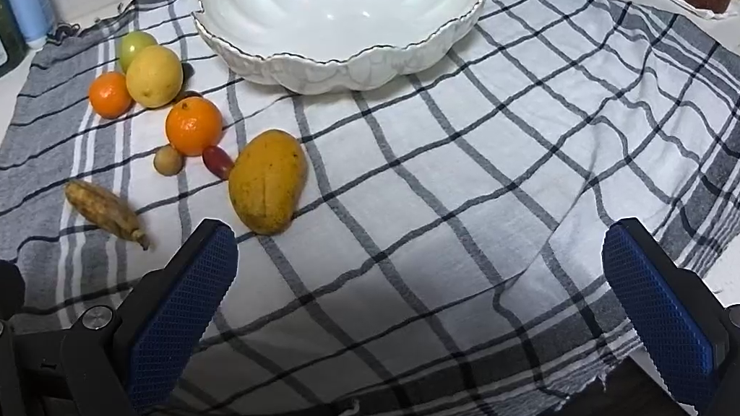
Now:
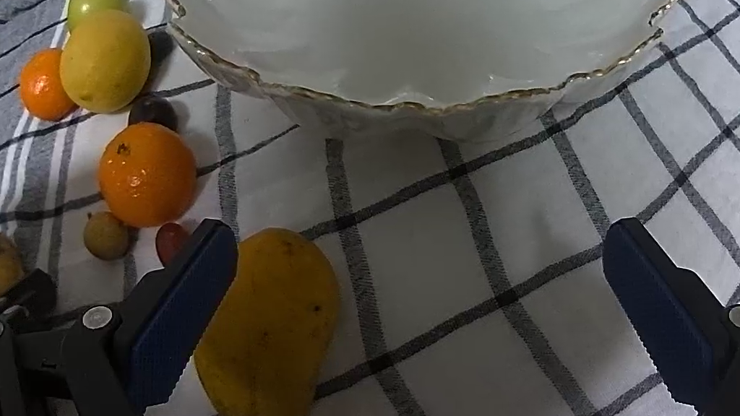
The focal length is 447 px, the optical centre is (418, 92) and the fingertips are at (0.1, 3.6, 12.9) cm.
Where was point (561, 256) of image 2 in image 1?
[424, 143]
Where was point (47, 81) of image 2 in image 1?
[113, 89]
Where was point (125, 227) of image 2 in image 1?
[181, 154]
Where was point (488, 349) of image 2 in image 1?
[387, 189]
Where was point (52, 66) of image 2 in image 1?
[116, 79]
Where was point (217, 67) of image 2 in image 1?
[240, 57]
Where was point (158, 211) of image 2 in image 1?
[203, 139]
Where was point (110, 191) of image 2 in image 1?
[174, 132]
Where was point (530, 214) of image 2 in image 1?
[406, 127]
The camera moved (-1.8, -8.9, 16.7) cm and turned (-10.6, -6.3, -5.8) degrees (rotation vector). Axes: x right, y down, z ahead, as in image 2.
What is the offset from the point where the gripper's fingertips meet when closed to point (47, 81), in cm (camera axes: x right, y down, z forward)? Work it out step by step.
Match in image 1: (113, 89)
Lens distortion: too large to triangulate
Depth by eye ~ 19.6 cm
Right of the camera ~ -22.0 cm
Down from the camera ~ -0.6 cm
From the fingertips = (right, down, depth) - fingertips = (-22.0, -0.6, 19.6) - (0.1, 3.6, 12.9) = (-22.1, -4.2, 6.7) cm
Would closing now pinch that exact spot? no
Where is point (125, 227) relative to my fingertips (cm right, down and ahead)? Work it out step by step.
Match in image 1: (181, 154)
Lens distortion: too large to triangulate
Depth by eye ~ 16.2 cm
Right of the camera ~ -13.2 cm
Down from the camera ~ 6.1 cm
From the fingertips = (right, down, depth) - fingertips = (-13.2, 6.1, 16.2) - (0.1, 3.6, 12.9) = (-13.3, 2.5, 3.3) cm
Would closing now pinch that exact spot? no
